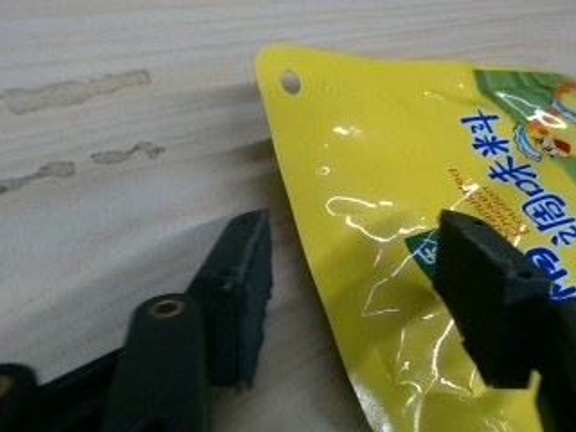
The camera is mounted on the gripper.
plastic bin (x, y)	Not in view
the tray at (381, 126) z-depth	No tray in this image
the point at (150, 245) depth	4.3 inches
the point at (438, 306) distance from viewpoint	3.7 inches
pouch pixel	(443, 153)
